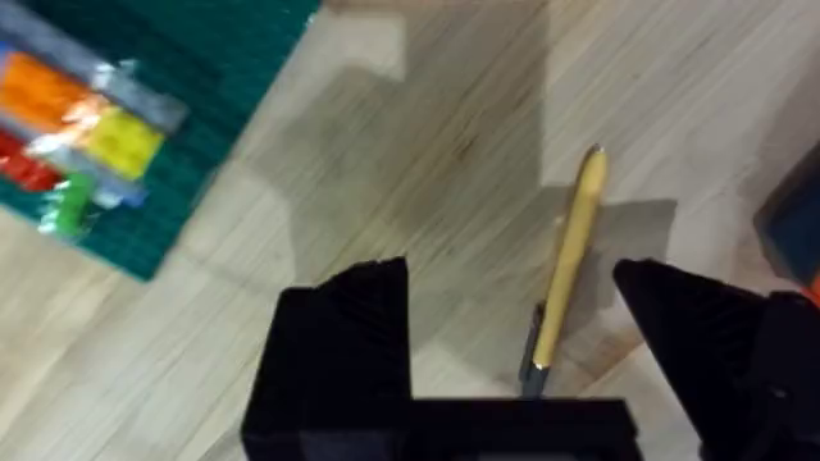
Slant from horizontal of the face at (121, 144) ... 1 degree
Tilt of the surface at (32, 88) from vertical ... 82 degrees
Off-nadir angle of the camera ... 22 degrees
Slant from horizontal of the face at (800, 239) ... 70 degrees
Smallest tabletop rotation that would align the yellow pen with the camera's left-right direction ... 82 degrees
